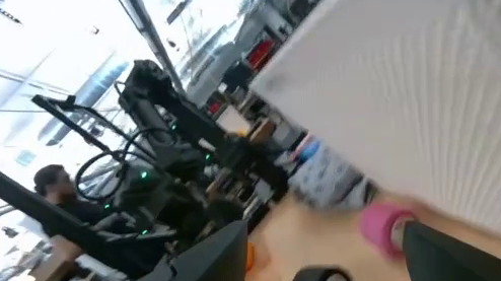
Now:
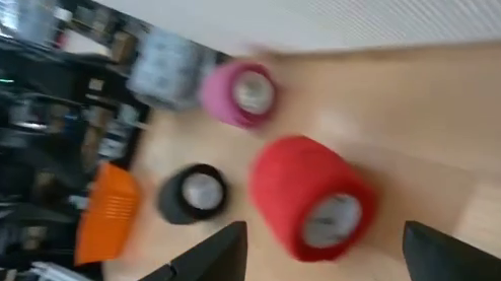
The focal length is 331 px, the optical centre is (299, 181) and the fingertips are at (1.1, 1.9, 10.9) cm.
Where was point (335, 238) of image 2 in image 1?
out of view
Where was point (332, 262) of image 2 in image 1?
out of view
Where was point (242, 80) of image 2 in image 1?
[397, 221]
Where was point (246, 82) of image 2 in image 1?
[397, 223]
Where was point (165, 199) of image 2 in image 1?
out of view
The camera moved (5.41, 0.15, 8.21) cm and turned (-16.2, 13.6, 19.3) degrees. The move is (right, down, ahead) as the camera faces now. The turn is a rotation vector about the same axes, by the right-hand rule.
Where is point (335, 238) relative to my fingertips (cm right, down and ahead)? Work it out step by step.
Same point in image 1: out of view, so can't triangulate
Depth ≈ 15.8 cm
Right of the camera = (x - centre x) × depth / focal length = (335 - 299) × 15.8 / 331 = 1.7 cm
Down from the camera = (y - centre y) × depth / focal length = (238 - 181) × 15.8 / 331 = 2.7 cm
From the fingertips = (right, down, depth) - fingertips = (1.7, 2.7, 15.8) - (1.1, 1.9, 10.9) = (0.6, 0.8, 4.9) cm
Between the fingers? no
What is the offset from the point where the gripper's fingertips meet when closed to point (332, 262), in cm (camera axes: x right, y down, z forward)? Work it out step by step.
Same point in image 1: out of view, so can't triangulate
Depth ≈ 17.8 cm
Right of the camera = (x - centre x) × depth / focal length = (332 - 299) × 17.8 / 331 = 1.8 cm
Down from the camera = (y - centre y) × depth / focal length = (262 - 181) × 17.8 / 331 = 4.4 cm
From the fingertips = (right, down, depth) - fingertips = (1.8, 4.4, 17.8) - (1.1, 1.9, 10.9) = (0.7, 2.5, 6.9) cm
Between the fingers? no
